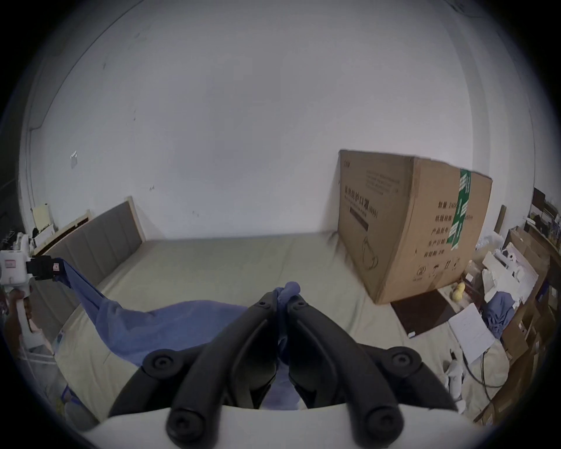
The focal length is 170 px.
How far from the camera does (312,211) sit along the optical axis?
3.316 ft

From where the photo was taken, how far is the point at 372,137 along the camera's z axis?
2.618 ft

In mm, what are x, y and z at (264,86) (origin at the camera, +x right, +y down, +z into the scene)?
(-84, -757, 701)

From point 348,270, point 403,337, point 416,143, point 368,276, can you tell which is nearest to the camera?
point 403,337

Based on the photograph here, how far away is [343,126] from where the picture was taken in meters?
0.787

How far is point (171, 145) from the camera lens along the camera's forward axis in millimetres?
832

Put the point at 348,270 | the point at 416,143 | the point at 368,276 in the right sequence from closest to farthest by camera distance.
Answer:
1. the point at 368,276
2. the point at 348,270
3. the point at 416,143

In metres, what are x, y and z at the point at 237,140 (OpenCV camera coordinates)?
(-0.238, -0.472, 0.839)

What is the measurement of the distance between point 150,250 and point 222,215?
601 mm

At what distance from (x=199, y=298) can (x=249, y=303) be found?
0.695 ft

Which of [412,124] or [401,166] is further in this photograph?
[412,124]

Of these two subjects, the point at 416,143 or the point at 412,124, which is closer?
the point at 412,124

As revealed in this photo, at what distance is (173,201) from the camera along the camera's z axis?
987 mm

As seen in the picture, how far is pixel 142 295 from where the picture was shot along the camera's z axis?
55.4cm

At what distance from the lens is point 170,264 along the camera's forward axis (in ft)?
2.575

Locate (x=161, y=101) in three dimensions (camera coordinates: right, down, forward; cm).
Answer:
(-76.8, -79.8, 69.7)

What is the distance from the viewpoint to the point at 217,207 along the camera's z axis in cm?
100.3

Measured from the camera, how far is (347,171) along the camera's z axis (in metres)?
0.777

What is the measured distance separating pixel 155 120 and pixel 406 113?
163.0cm

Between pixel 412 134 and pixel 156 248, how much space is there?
190.1 centimetres

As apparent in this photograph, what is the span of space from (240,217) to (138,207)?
868 mm

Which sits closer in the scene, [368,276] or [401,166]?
[401,166]

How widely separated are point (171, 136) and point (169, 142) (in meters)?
0.037
